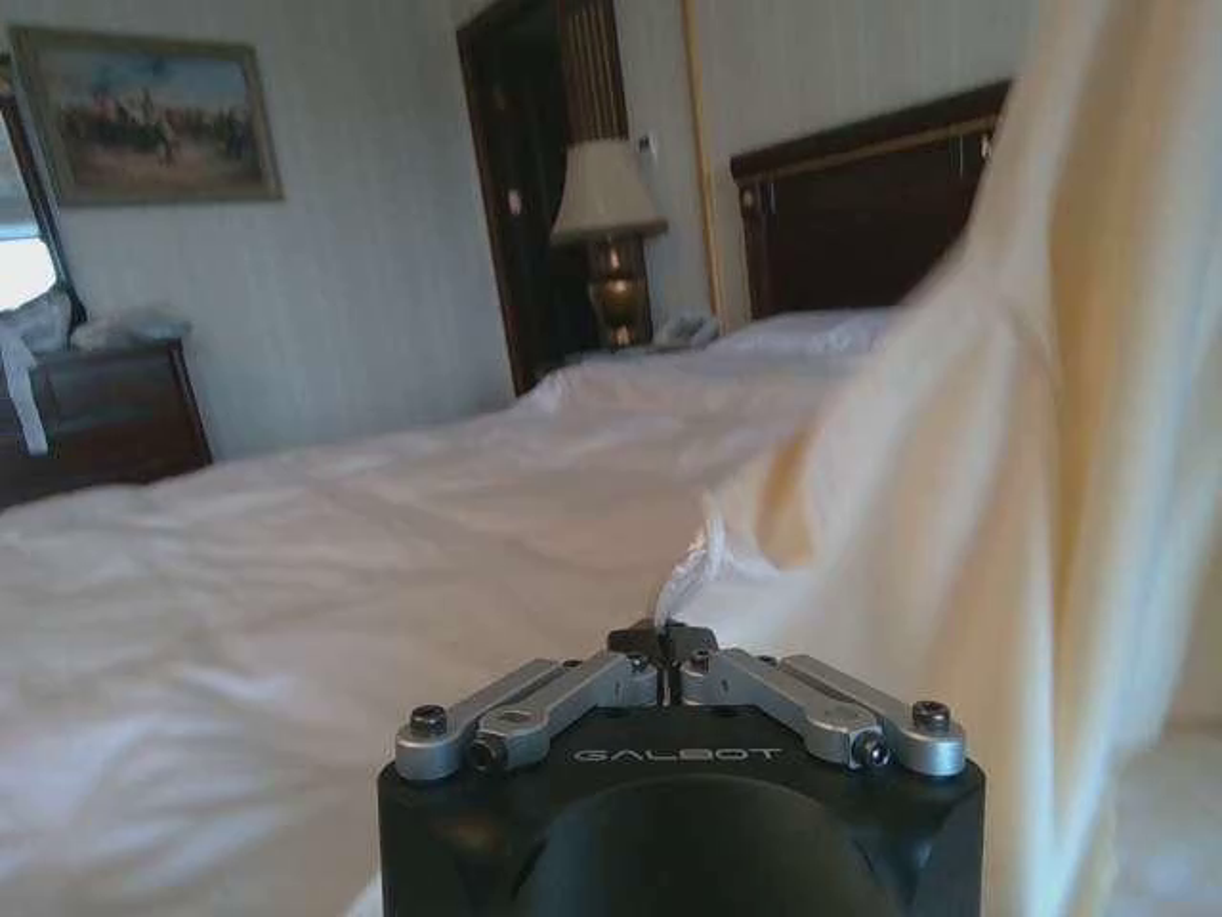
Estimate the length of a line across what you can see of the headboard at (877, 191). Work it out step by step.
True size ≈ 48.3 cm
Opposite edges: (859, 123), (905, 292)
Size in the image = √((905 − 859)² + (292 − 123)²) = 175 px
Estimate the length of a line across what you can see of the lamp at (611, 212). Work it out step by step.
True size ≈ 59.5 cm
Opposite edges: (596, 309), (623, 139)
Size in the image = √((623 − 596)² + (309 − 139)²) = 172 px
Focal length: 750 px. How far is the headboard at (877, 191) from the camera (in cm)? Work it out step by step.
Depth = focal length × true size ÷ size in the image = 750 × 48.3 ÷ 175 = 207.0 cm
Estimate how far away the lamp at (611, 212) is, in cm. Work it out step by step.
Depth = focal length × true size ÷ size in the image = 750 × 59.5 ÷ 172 = 259.4 cm
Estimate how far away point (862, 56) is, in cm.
207.0
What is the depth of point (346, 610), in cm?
65.7
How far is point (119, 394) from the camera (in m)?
2.56
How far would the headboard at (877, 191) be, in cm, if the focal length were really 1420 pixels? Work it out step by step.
Depth = focal length × true size ÷ size in the image = 1420 × 48.3 ÷ 175 = 391.9 cm
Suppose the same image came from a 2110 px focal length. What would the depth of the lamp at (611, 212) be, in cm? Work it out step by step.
Depth = focal length × true size ÷ size in the image = 2110 × 59.5 ÷ 172 = 729.9 cm
